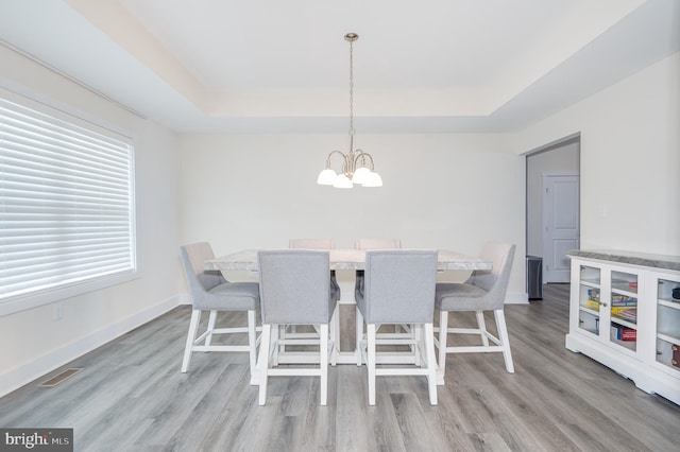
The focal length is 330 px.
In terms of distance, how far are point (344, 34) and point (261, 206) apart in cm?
248

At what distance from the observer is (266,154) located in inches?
172

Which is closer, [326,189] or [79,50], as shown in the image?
[79,50]

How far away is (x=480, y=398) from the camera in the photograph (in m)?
2.04

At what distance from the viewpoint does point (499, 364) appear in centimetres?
253

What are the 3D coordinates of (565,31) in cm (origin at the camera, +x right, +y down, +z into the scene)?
(159, -137, 232)

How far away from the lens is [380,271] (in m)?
1.96

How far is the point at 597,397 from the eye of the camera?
6.69ft

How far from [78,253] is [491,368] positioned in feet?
11.3

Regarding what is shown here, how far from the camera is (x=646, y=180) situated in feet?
8.13

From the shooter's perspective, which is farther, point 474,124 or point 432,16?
point 474,124

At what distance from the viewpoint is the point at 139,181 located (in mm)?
3590

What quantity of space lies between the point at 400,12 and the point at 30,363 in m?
3.52

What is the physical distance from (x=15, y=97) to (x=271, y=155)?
2.51 m

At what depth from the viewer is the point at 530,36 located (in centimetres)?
256

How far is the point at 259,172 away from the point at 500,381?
11.5 ft

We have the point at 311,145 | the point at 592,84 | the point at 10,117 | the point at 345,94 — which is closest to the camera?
the point at 10,117

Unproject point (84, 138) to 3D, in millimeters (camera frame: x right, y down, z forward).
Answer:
(-2216, -760, 2859)

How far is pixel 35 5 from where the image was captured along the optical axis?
1749 millimetres

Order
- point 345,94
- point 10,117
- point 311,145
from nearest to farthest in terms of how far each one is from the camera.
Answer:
1. point 10,117
2. point 345,94
3. point 311,145

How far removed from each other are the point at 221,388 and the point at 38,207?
1.88 meters

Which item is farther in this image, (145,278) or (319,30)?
(145,278)

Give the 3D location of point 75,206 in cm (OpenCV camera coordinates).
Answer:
(-221, -16, 276)
